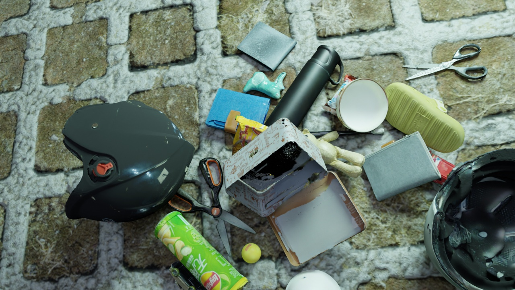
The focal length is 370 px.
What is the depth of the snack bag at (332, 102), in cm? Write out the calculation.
Edge pixels: (349, 73), (329, 112)
Physical span ~ 9.9 cm
Apparent span = sqrt((349 - 329)**2 + (112 - 73)**2) = 44 px
Depth = focal length * physical span / apparent span = 370 * 9.9 / 44 = 83.2 cm
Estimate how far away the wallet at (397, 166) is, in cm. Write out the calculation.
Edge pixels: (368, 180), (430, 153)
Physical span ~ 13.8 cm
Apparent span = sqrt((430 - 368)**2 + (180 - 153)**2) = 68 px
Depth = focal length * physical span / apparent span = 370 * 13.8 / 68 = 75.1 cm
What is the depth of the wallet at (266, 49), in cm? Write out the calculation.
Edge pixels: (248, 32), (286, 56)
Physical span ~ 10.9 cm
Apparent span = sqrt((286 - 248)**2 + (56 - 32)**2) = 45 px
Depth = focal length * physical span / apparent span = 370 * 10.9 / 45 = 89.6 cm
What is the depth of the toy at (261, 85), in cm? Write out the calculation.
Edge pixels: (243, 88), (284, 88)
Physical span ~ 9.9 cm
Apparent span = 284 - 243 = 41 px
Depth = focal length * physical span / apparent span = 370 * 9.9 / 41 = 89.3 cm
